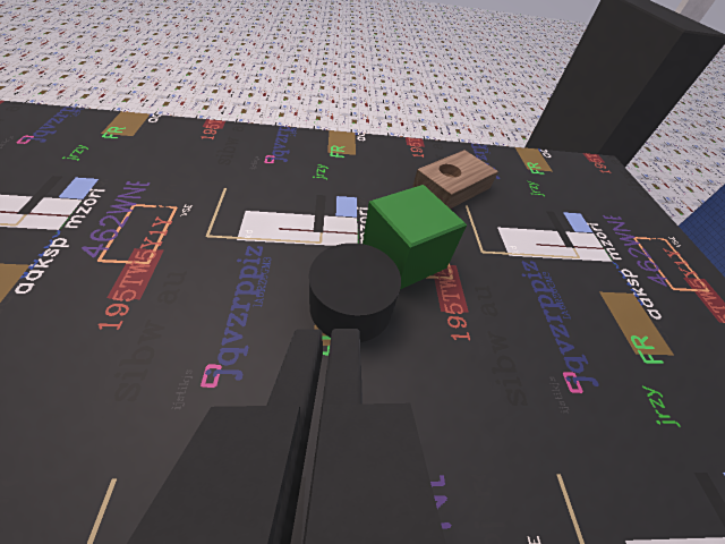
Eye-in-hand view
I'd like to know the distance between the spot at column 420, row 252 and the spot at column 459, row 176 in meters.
0.132
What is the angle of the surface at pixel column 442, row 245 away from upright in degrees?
0
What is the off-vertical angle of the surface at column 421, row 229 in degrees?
90
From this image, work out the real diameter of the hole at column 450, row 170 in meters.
0.020
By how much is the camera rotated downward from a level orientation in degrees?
50
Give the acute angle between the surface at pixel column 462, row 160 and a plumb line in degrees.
90
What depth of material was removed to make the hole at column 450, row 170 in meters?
0.010
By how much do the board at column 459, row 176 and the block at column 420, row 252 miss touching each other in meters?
0.043
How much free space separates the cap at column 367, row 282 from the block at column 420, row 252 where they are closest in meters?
0.006
